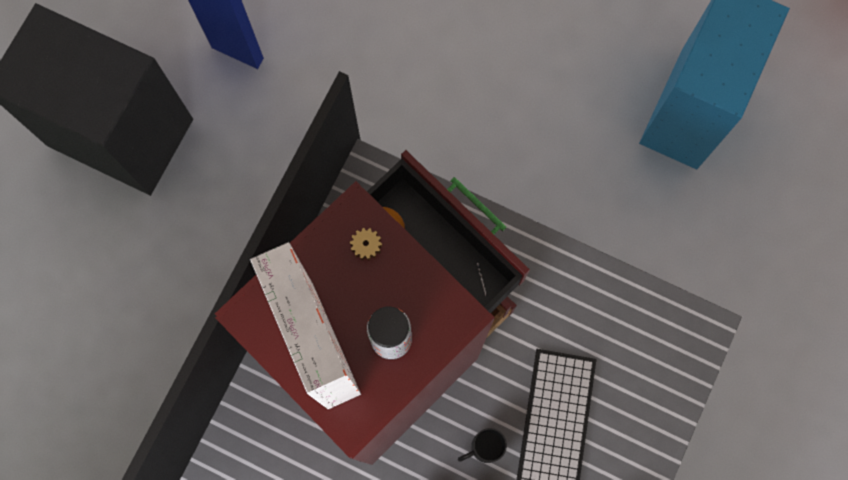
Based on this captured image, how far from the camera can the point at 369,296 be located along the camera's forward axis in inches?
67.50

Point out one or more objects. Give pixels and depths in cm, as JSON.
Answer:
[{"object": "box", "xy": [305, 327], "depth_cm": 139.9}, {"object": "mug", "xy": [487, 446], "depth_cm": 224.6}]

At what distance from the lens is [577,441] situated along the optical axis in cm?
223.8

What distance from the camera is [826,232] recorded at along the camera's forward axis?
3.102 metres

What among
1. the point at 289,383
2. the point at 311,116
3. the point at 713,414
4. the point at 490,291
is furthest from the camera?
the point at 311,116

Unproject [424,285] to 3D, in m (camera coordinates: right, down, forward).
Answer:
(0.001, 0.074, 1.718)

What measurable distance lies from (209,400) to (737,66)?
1.561 metres

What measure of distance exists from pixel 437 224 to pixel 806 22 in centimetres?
191.0

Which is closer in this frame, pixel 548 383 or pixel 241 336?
pixel 241 336

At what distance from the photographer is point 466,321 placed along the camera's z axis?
170.5cm

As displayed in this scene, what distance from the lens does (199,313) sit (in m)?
3.052

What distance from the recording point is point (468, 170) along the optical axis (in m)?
3.146

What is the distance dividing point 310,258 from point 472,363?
0.646m

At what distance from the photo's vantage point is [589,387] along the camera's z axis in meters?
2.263

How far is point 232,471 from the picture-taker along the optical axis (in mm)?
2239

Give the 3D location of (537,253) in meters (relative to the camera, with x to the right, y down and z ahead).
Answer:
(0.250, 0.030, 2.342)

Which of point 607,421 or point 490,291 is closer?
point 490,291

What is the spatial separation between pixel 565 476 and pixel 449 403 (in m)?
0.286
